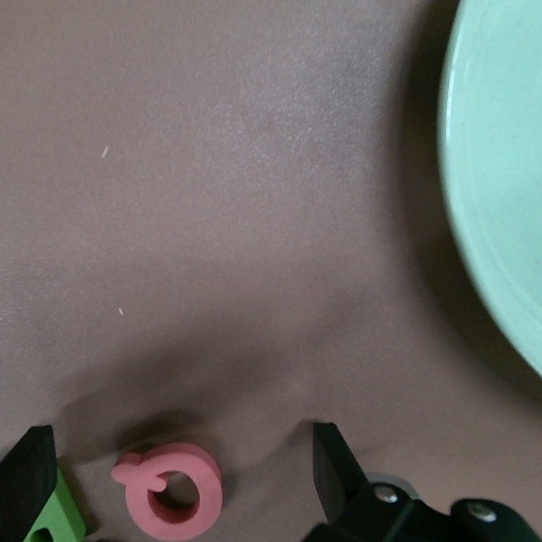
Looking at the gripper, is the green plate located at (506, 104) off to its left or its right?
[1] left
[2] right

[2] right

